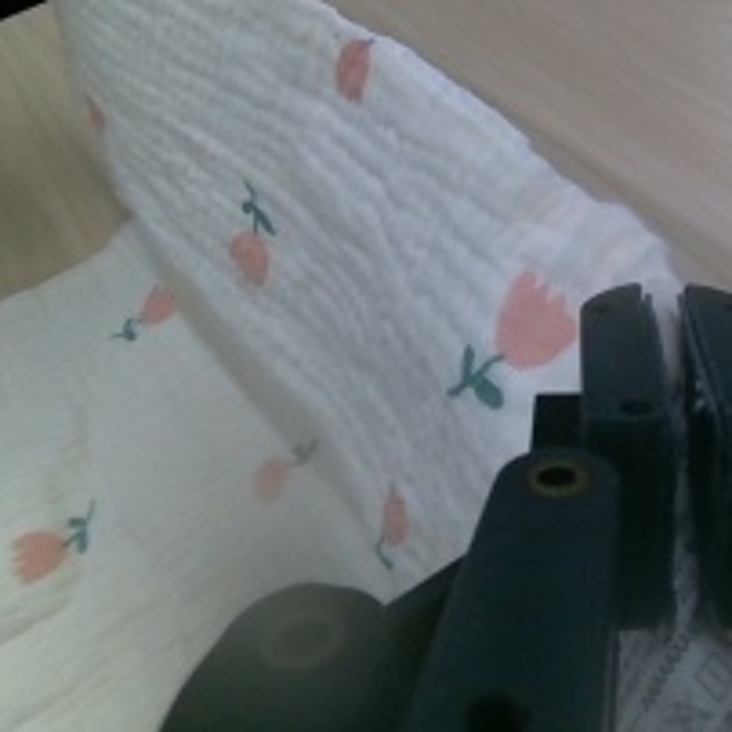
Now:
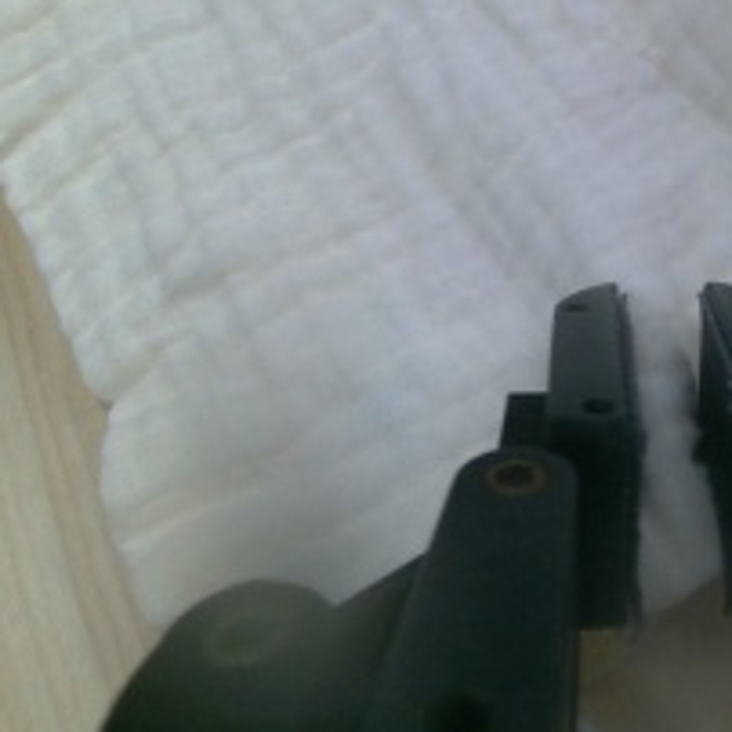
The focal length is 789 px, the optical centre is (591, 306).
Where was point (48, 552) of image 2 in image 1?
out of view
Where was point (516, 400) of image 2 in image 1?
on the gripper
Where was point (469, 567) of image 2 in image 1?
on the gripper
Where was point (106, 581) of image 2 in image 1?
out of view
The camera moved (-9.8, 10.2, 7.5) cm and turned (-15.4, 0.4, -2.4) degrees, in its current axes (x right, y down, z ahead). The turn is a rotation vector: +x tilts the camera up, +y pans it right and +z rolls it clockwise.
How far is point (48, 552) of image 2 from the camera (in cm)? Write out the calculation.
In image 1: out of view, so can't triangulate
Estimated depth ≈ 11.4 cm
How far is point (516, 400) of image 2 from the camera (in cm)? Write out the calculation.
In image 1: it moves with the camera, so can't triangulate
Estimated depth ≈ 8.3 cm
